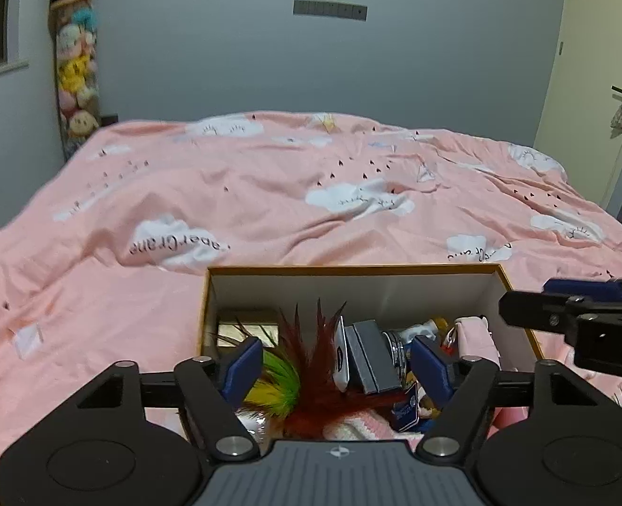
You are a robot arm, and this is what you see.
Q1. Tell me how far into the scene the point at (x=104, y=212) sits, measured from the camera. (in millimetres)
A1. 500

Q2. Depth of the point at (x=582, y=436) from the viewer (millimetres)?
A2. 48

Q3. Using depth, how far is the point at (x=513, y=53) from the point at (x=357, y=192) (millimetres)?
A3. 2059

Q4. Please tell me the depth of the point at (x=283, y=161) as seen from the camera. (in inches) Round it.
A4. 29

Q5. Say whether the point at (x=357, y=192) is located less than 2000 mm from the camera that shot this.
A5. Yes

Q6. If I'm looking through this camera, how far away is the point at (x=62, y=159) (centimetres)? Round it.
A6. 174

